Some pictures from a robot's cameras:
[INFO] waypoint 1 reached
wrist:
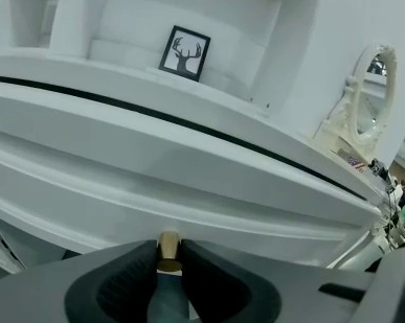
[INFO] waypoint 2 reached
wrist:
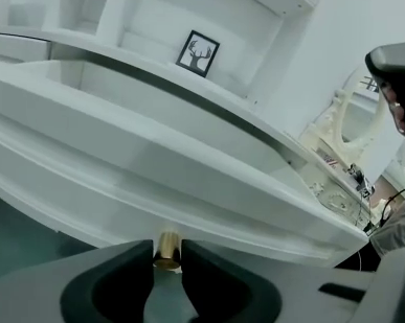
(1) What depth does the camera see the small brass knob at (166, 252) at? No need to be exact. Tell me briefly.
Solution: 9 cm, roughly.
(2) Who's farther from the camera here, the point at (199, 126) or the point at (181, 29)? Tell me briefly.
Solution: Looks like the point at (181, 29).
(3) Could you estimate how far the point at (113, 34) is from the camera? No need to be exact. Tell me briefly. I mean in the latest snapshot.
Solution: Roughly 51 cm from the viewpoint.
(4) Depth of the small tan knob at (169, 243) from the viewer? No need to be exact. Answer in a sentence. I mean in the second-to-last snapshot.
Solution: It's about 10 cm away.
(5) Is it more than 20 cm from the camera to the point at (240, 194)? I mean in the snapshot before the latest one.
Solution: No.
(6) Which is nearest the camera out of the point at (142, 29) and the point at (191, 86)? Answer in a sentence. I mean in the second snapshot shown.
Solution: The nearer one is the point at (191, 86).
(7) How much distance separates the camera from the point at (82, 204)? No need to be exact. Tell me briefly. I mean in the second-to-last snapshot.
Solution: 9 cm or so.
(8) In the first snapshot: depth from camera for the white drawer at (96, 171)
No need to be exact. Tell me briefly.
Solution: Maybe 9 cm.
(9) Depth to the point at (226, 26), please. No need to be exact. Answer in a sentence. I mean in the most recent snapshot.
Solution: The depth is 67 cm.
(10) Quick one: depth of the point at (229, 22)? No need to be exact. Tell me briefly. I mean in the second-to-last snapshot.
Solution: About 54 cm from the camera.
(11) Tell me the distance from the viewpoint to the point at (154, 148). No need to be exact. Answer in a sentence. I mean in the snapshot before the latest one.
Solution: The depth is 9 cm.
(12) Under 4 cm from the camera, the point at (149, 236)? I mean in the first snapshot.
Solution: No.
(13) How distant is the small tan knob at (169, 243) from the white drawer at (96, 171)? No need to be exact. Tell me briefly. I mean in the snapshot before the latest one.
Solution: Looks like 7 cm.
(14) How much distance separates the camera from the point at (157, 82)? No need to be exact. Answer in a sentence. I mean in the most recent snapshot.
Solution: It's 33 cm away.
